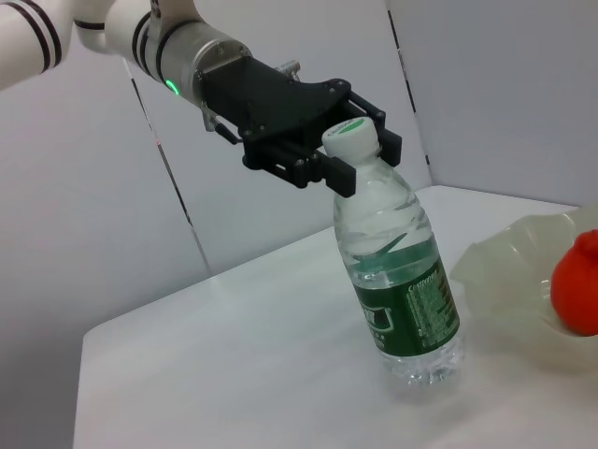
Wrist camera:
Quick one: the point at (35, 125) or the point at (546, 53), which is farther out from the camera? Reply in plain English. Between the point at (546, 53) and the point at (35, 125), the object deeper in the scene is the point at (35, 125).
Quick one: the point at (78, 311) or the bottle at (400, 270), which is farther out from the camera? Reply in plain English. Between the bottle at (400, 270) and the point at (78, 311), the object deeper in the scene is the point at (78, 311).
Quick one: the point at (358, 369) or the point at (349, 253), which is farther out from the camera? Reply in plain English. Between the point at (349, 253) and the point at (358, 369), the object deeper in the scene is the point at (358, 369).
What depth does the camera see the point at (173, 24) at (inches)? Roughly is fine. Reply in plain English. The distance from the camera to the point at (173, 24) comes out to 16in.
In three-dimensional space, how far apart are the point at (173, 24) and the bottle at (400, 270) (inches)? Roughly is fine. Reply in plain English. Between the point at (173, 24) and the bottle at (400, 270), the distance is 9in.
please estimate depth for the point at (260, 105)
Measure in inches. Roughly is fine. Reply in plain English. Seen from the camera, the point at (260, 105) lies at a depth of 14in.
